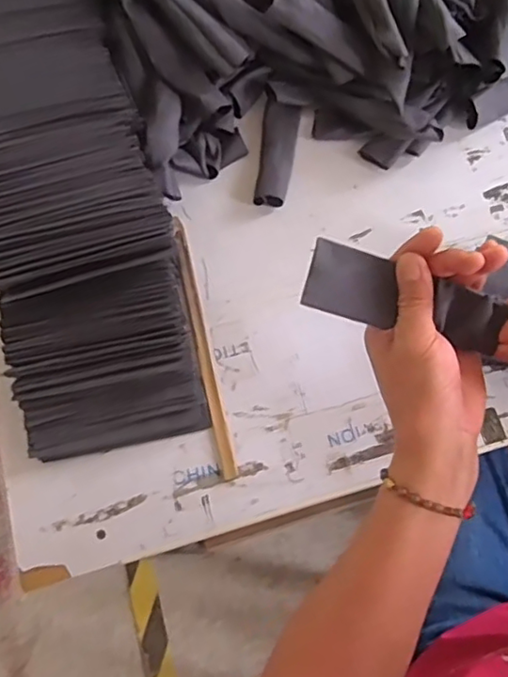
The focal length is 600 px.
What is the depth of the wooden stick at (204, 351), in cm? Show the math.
Edge pixels: (177, 218), (230, 483)
Actual size: about 25.7 cm
Size in the image = sqrt((230 - 177)^2 + (483 - 218)^2) = 270 px
Distance = focal length * actual size / size in the image = 600 * 25.7 / 270 = 57.1 cm
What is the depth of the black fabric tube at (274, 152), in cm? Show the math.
Edge pixels: (284, 103), (268, 207)
Actual size: about 11.0 cm
Size in the image = sqrt((284 - 268)^2 + (207 - 103)^2) = 105 px
Distance = focal length * actual size / size in the image = 600 * 11.0 / 105 = 62.9 cm
